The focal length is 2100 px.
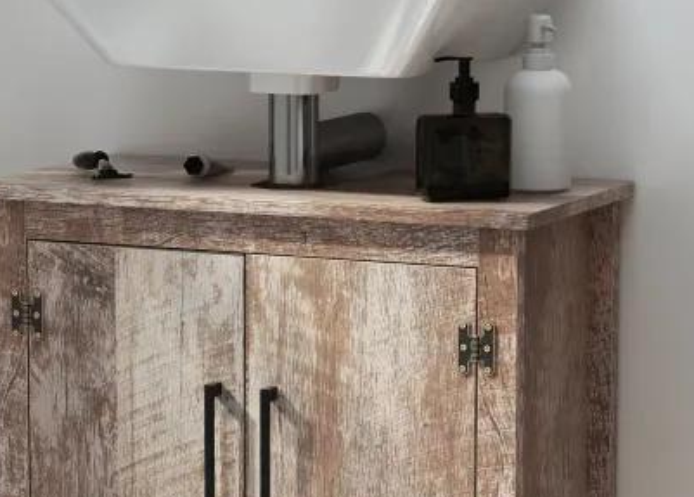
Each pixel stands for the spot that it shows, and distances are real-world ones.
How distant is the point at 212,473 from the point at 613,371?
59 cm

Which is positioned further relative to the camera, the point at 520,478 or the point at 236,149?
the point at 236,149

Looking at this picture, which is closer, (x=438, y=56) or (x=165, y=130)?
(x=438, y=56)

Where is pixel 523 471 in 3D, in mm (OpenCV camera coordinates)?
(223, 282, 2657)

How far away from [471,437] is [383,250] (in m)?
0.26

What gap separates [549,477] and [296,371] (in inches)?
14.4

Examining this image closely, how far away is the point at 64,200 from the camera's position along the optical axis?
2792 mm

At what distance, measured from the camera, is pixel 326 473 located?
2.72 meters

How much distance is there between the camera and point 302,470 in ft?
8.97

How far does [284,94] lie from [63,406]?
1.71 ft

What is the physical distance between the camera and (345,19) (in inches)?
102

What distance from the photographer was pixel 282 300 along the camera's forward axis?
2.72 meters

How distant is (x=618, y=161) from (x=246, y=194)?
1.81 feet

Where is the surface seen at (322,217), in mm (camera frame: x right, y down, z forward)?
(-31, -40, 2674)

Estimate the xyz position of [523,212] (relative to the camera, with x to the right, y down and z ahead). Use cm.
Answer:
(22, -4, 257)

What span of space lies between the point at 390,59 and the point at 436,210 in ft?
0.64

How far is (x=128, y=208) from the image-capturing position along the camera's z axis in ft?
9.15

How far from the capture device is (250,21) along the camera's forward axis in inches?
105

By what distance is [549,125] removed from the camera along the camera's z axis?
2779 mm

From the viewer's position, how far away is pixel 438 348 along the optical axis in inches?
104
